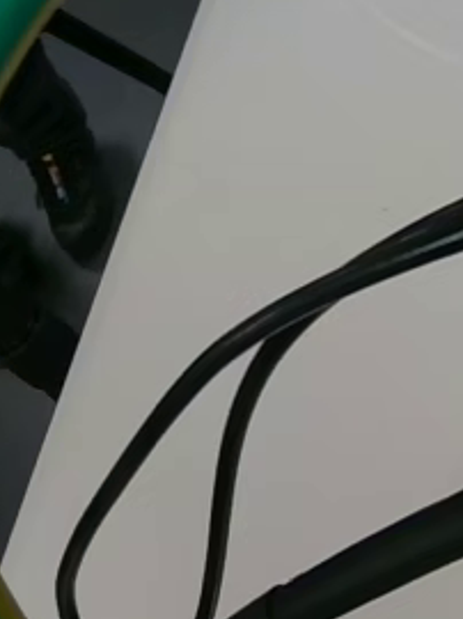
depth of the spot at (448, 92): 14.3 inches
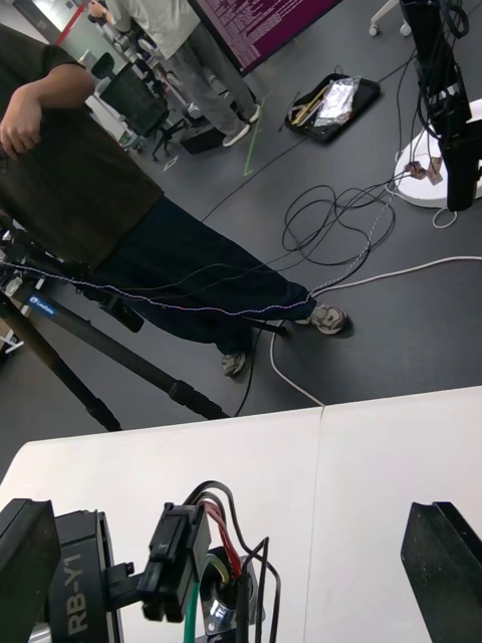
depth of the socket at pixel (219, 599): 8.1 inches
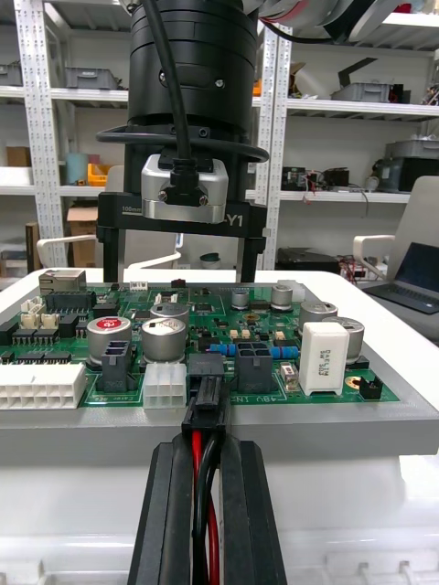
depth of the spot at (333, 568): 5.0 inches
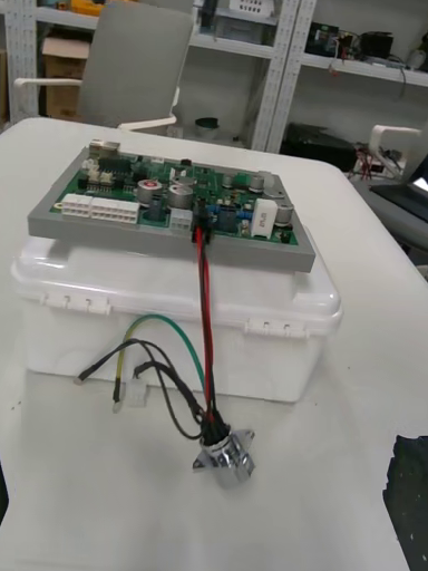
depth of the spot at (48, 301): 12.3 inches
